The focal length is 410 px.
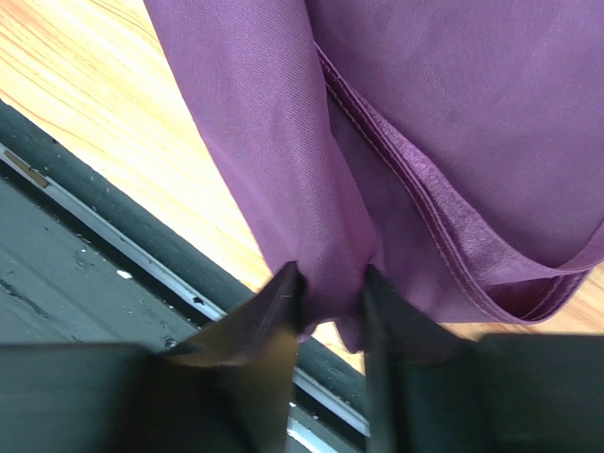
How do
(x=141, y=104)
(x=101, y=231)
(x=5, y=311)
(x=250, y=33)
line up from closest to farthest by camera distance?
1. (x=250, y=33)
2. (x=141, y=104)
3. (x=101, y=231)
4. (x=5, y=311)

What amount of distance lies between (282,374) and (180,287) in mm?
128

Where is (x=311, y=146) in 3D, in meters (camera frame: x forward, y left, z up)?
(0.121, -0.003, 0.024)

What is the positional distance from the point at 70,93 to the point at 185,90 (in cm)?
6.4

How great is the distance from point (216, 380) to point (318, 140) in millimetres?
87

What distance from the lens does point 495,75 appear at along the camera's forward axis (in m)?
0.13

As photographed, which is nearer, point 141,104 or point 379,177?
point 379,177

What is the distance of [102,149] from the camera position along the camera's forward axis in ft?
0.62

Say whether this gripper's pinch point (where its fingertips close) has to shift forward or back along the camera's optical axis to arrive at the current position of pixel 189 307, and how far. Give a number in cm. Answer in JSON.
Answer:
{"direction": "forward", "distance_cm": 6.3}

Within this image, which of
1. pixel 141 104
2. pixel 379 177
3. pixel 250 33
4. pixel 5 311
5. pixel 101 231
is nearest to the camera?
pixel 250 33

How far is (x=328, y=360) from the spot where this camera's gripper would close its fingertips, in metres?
0.07

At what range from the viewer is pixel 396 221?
0.15 meters

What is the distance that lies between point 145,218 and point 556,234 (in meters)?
0.18

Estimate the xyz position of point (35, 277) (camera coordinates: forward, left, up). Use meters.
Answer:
(0.234, 0.147, -0.028)

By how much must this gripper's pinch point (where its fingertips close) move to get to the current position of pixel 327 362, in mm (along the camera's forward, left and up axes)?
(45, -3, -49)

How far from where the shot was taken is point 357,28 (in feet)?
0.44

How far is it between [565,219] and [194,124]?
5.73 inches

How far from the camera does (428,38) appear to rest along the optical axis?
0.13 meters

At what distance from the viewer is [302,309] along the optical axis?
12.7 cm

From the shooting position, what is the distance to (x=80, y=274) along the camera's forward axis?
0.22 meters

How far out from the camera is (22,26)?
0.18 m

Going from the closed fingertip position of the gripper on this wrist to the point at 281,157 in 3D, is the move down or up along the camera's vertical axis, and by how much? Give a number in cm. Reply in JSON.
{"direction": "up", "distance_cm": 3.8}

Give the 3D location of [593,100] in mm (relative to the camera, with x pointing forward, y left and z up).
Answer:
(119, -91, 39)

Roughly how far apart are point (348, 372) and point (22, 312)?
193 millimetres

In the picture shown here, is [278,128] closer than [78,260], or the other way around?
[278,128]

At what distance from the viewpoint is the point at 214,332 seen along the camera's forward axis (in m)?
0.09

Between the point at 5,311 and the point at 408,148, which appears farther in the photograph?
the point at 5,311
